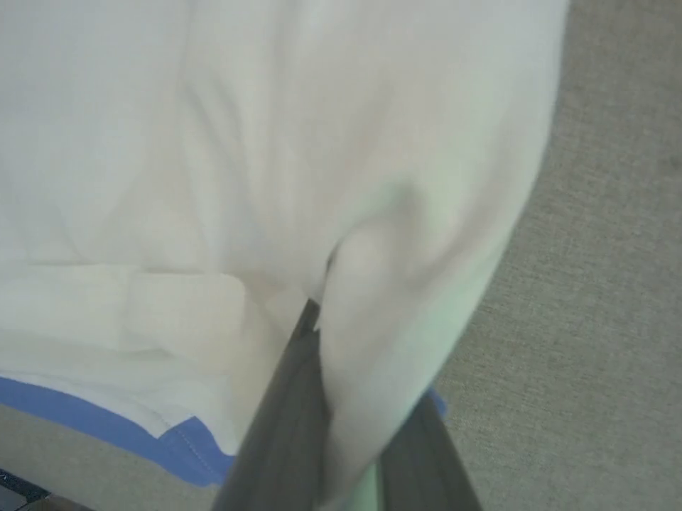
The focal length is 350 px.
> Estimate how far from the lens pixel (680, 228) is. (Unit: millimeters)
127
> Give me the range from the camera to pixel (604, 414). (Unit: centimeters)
13.2
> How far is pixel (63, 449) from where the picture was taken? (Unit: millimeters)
159
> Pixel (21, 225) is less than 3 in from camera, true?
no
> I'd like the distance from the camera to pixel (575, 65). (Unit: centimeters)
13.0
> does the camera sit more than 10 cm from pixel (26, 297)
yes
